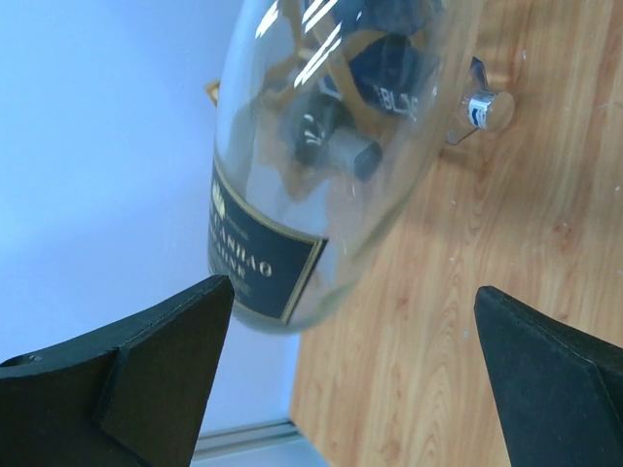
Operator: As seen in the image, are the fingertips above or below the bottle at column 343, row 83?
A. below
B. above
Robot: A
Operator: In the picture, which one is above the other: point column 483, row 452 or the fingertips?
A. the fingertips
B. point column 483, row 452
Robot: A
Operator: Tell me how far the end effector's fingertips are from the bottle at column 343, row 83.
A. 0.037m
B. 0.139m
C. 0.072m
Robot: C
